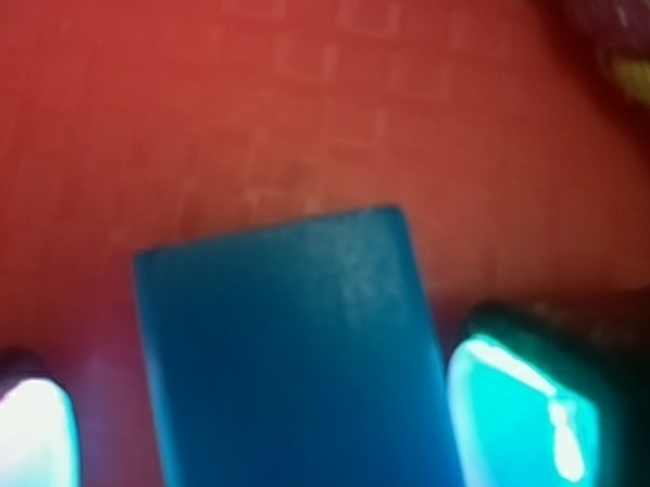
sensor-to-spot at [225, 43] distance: 3 in.
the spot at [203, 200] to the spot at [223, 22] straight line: 1 in.
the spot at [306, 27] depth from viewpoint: 3 in.
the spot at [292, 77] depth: 3 in.
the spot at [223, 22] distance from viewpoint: 3 in.
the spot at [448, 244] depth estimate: 3 in.
